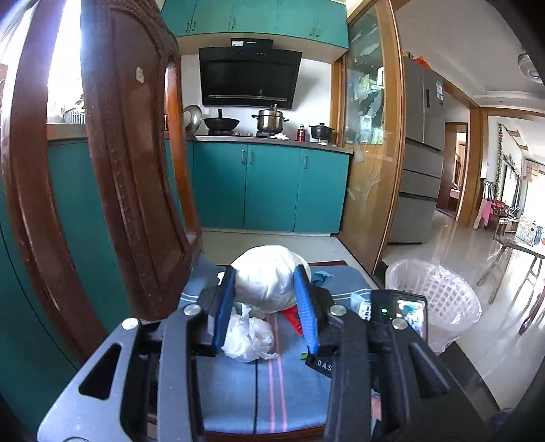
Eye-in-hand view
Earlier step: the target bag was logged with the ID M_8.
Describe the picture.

A robot gripper reaches toward white plastic bags on a blue seat, with a kitchen with teal cabinets and a white basket beyond.

Estimate depth: pixel <261, 163>.

Close to 158.2 cm.

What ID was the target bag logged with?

M_8

For this image, determine the depth of pixel <239, 368>.

Depth: 24.8 cm.

I'd like the distance from the camera to the white bundled bag at <269, 274>.

11.5 cm or so.

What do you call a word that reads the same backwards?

A palindrome

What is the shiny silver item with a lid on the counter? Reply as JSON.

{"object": "cooking pot"}

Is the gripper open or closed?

The gripper is open.

